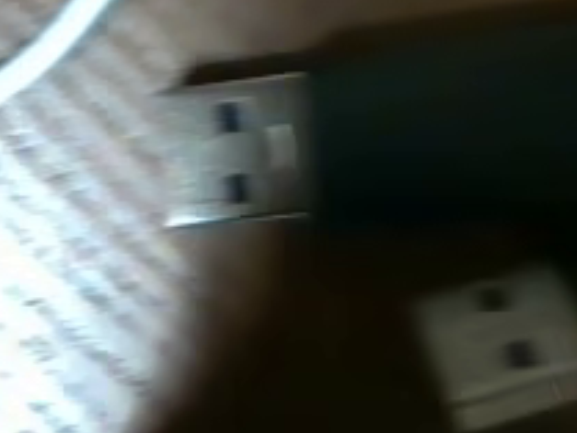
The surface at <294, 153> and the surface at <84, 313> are 2.7 centimeters apart.
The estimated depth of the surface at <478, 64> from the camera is 7.6 centimeters.
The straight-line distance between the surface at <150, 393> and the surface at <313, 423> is 1.7 centimeters.
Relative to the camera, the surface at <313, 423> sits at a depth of 9.0 centimeters.
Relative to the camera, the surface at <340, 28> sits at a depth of 7.8 centimeters.
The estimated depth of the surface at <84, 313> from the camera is 8.7 centimeters.
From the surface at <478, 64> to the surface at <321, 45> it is 1.3 centimeters.
